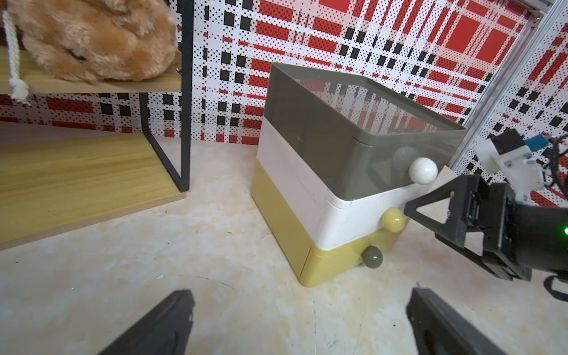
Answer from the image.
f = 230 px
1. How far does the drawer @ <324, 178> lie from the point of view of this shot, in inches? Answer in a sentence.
The camera is separated from the drawer @ <324, 178> by 9.7 in.
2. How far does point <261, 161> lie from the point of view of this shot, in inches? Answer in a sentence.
The camera is separated from point <261, 161> by 14.9 in.
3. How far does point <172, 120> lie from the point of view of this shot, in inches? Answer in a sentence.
The camera is separated from point <172, 120> by 21.3 in.
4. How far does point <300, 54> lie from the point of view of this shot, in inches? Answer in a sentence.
The camera is separated from point <300, 54> by 20.2 in.
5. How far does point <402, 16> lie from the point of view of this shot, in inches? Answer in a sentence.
The camera is separated from point <402, 16> by 19.8 in.
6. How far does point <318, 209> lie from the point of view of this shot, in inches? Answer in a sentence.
The camera is separated from point <318, 209> by 10.4 in.
